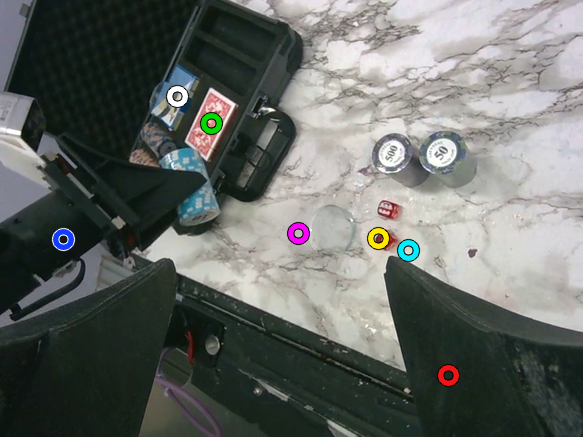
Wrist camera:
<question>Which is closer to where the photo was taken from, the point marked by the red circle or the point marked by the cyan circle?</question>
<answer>The point marked by the red circle.</answer>
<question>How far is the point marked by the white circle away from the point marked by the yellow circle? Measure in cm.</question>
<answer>38.9 cm.</answer>
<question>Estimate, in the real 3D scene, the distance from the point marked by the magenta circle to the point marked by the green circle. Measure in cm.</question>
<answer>20.2 cm.</answer>
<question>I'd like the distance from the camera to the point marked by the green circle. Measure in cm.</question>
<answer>50.9 cm.</answer>
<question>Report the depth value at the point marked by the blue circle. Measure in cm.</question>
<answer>27.7 cm.</answer>
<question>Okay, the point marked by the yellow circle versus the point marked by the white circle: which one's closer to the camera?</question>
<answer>The point marked by the yellow circle.</answer>
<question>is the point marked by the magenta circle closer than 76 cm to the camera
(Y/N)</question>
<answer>Y.</answer>
